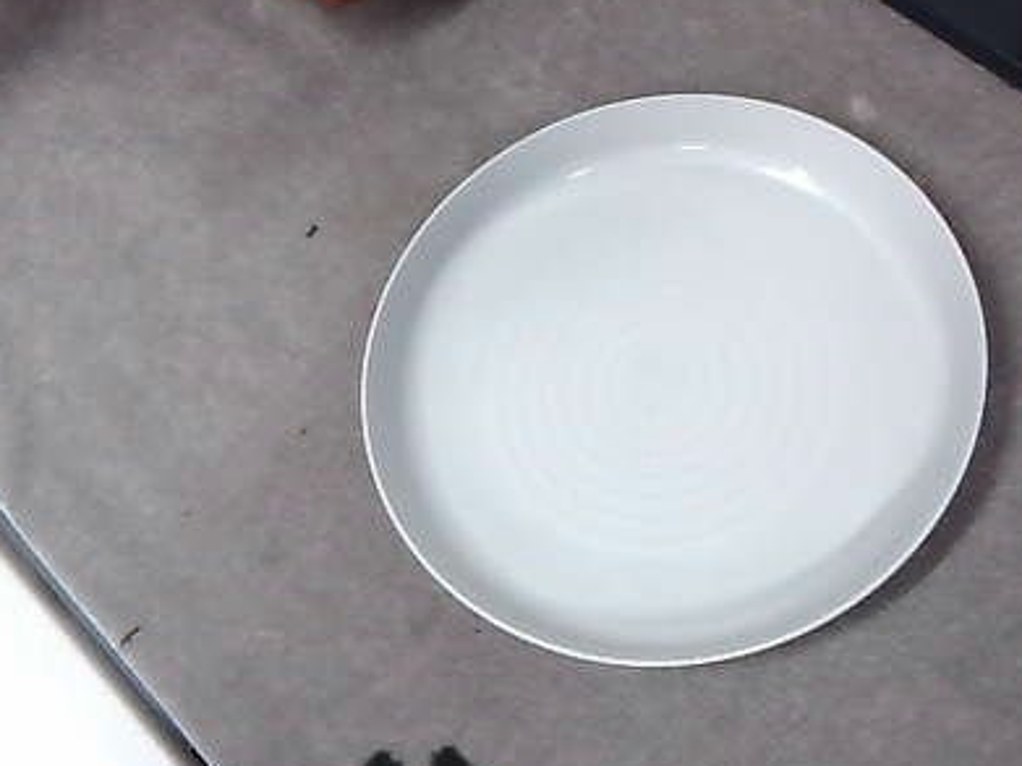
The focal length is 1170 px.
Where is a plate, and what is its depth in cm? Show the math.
Pixel: (678, 367)
Endpoints: (393, 521), (954, 240)
Size in pixels = √((954 - 393)² + (521 - 240)²) = 627 px
Real size ≈ 18.6 cm
Distance from the camera = focal length × real size / size in pixels = 1170 × 18.6 / 627 = 34.7 cm
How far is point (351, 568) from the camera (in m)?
0.39
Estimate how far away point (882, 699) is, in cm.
33.2
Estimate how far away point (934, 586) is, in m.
0.34
